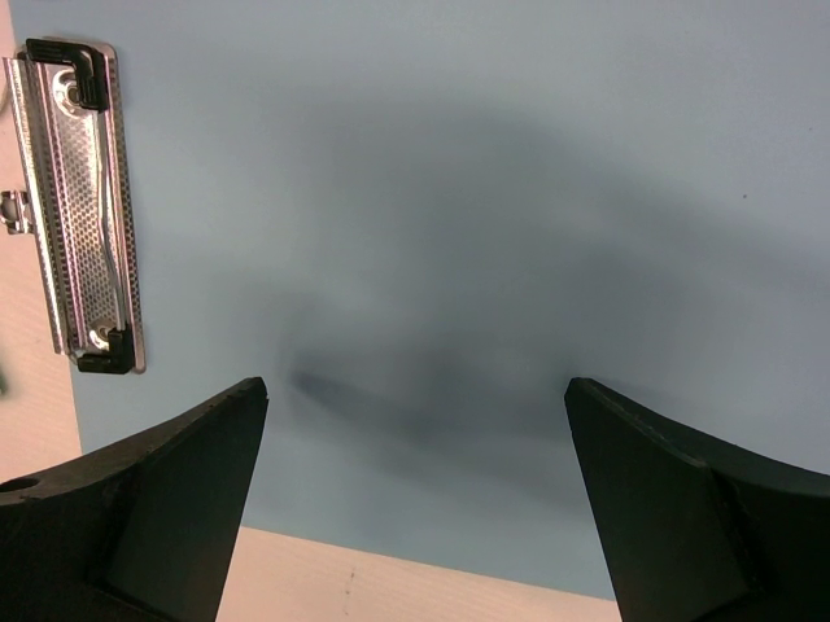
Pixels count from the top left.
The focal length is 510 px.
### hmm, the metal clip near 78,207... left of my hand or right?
left

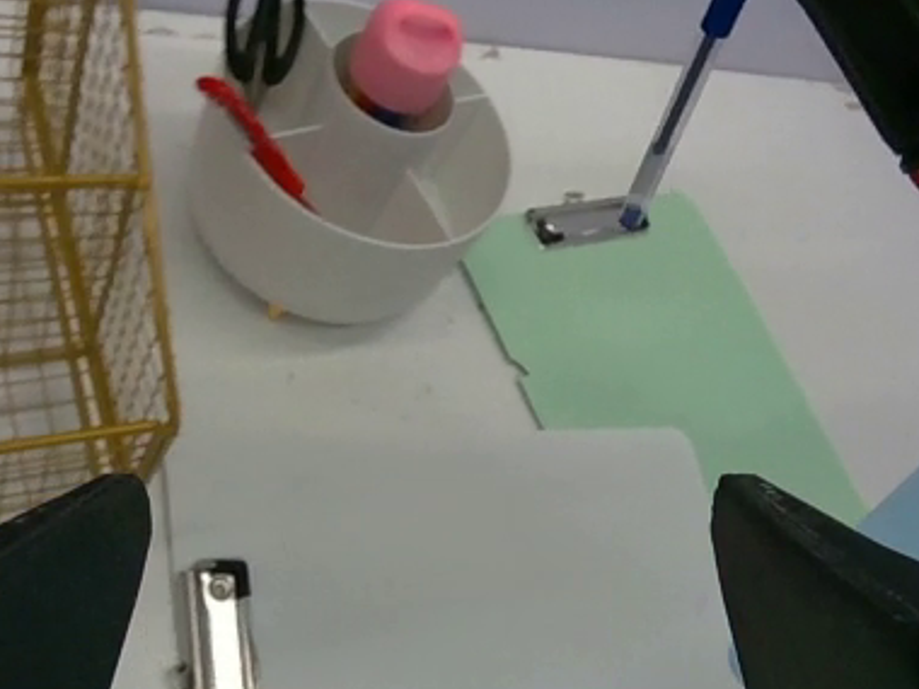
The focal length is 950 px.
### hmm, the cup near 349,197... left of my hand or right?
left

